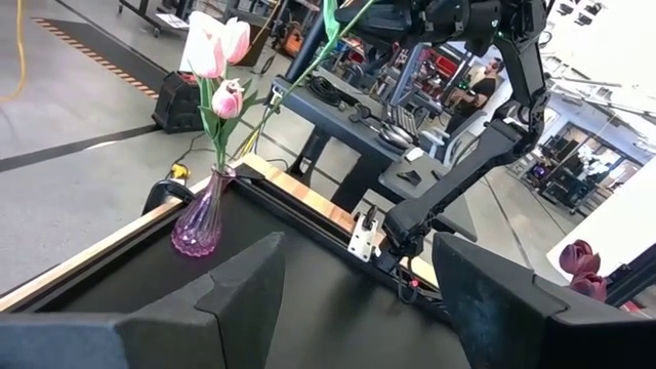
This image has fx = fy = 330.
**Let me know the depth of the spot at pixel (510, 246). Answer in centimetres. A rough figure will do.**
Around 381 centimetres

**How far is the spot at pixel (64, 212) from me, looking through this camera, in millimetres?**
Around 1407 millimetres

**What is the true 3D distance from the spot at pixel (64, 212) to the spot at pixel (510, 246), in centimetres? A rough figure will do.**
Around 406 centimetres

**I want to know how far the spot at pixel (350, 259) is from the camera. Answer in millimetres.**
Around 692 millimetres

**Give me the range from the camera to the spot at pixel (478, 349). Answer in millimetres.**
Around 80 millimetres

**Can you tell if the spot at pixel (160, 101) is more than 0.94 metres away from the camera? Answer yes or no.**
Yes

